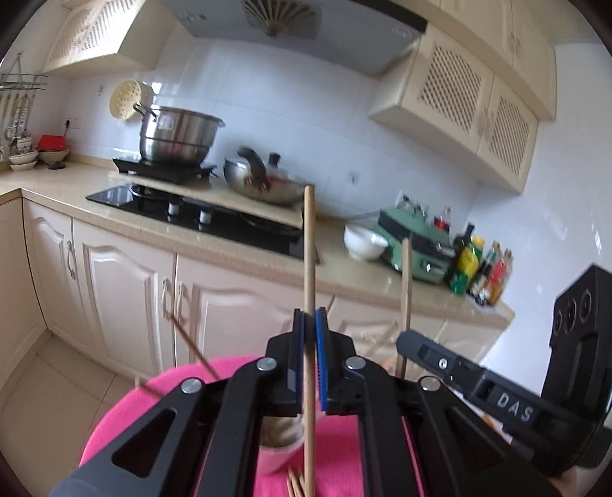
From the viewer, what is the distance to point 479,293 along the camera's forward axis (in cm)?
80.5

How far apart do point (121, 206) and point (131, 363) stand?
1.992ft

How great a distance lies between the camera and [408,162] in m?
1.05

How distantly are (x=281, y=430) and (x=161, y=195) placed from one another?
0.75 m

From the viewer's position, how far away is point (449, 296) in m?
0.77

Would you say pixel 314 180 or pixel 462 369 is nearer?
pixel 462 369

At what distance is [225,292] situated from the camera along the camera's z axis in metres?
0.58

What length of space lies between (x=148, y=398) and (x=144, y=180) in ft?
1.94

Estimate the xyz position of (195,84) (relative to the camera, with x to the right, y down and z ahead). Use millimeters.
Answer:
(-509, -761, 843)

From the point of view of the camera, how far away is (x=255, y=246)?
0.61m

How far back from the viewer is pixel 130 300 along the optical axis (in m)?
0.58

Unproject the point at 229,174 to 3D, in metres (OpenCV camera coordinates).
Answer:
(-0.231, -0.226, 0.687)

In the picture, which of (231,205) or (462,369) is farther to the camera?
(231,205)

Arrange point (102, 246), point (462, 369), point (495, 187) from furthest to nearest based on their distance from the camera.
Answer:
point (495, 187) > point (102, 246) > point (462, 369)

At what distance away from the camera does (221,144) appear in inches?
38.05

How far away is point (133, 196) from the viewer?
0.65 meters

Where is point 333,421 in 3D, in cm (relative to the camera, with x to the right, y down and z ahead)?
(4.4, 27.0, 30.7)

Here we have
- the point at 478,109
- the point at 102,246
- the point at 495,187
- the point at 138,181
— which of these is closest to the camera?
the point at 102,246

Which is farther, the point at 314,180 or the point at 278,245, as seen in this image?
the point at 314,180

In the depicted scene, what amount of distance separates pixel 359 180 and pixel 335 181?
109 mm

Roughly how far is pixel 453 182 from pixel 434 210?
0.20m

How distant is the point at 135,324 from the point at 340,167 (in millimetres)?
1026

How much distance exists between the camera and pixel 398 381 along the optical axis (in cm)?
7.3
